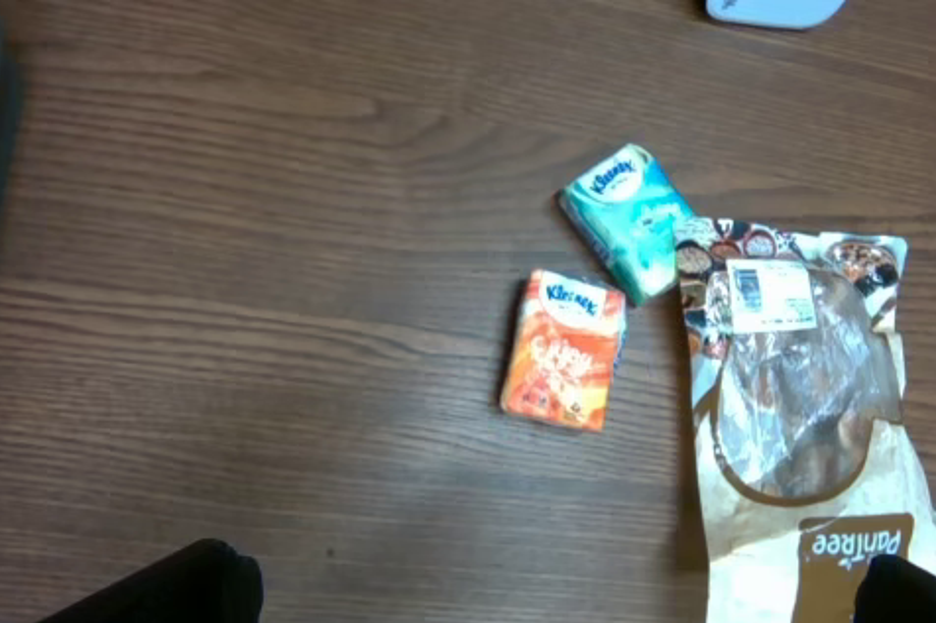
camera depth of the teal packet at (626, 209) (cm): 34
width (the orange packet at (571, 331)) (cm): 5
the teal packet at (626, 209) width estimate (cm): 6
